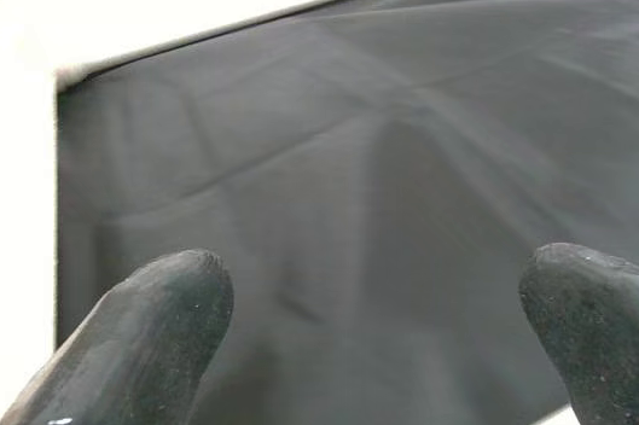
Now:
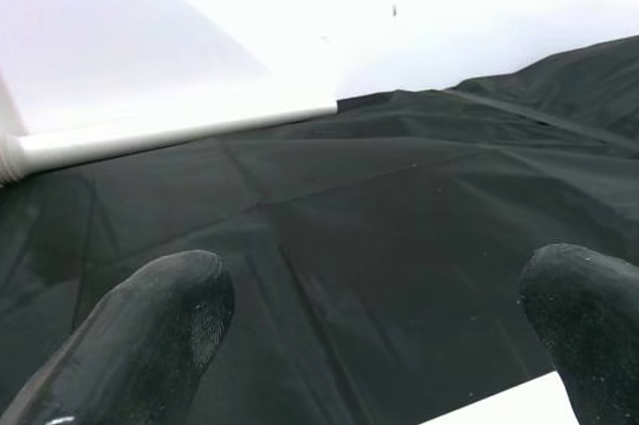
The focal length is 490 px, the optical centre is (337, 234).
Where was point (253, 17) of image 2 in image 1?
out of view
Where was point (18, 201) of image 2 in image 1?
[94, 108]
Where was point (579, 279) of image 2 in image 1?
on the gripper
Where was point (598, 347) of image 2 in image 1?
on the gripper
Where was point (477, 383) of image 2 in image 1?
out of view
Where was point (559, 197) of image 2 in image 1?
out of view
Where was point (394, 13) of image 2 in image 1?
out of view
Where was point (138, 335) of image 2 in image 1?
on the gripper
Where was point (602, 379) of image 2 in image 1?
on the gripper
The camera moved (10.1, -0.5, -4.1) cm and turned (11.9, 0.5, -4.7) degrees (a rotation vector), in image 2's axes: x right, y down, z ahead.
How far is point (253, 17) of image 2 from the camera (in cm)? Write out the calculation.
Same point in image 1: out of view, so can't triangulate
Depth by eye ≈ 57.9 cm
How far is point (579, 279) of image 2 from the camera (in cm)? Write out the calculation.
Same point in image 1: it moves with the camera, so can't triangulate
Depth by eye ≈ 8.3 cm
